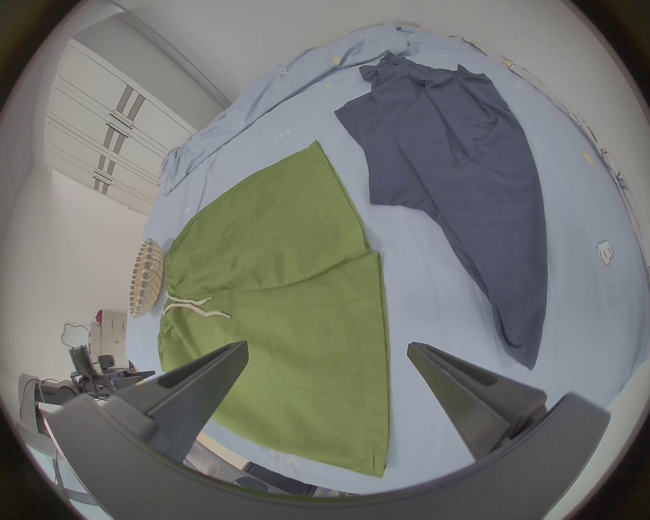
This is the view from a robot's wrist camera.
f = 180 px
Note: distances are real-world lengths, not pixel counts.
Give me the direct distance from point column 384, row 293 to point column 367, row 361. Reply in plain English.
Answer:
I'd say 7.3 cm.
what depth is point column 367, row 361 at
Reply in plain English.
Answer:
I'd estimate 16.3 cm.
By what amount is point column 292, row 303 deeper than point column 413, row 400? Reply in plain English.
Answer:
That's about 7.5 cm.
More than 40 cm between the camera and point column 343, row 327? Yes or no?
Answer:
no
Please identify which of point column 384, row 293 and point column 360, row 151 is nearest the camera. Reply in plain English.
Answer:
Point column 384, row 293 is nearer.
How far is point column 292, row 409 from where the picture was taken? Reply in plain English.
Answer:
I'd say 17.5 cm.
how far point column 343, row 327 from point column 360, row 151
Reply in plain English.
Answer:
roughly 25.9 cm
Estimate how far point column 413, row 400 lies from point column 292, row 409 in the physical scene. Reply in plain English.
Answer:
Close to 14.1 cm.
